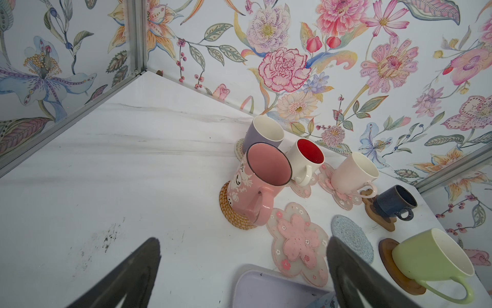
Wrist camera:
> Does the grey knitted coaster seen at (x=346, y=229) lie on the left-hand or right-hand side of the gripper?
right
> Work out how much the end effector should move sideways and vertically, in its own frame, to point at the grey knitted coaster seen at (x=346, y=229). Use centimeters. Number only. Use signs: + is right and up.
[25.5, -26.5]
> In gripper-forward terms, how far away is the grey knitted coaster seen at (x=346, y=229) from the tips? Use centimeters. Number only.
23.3
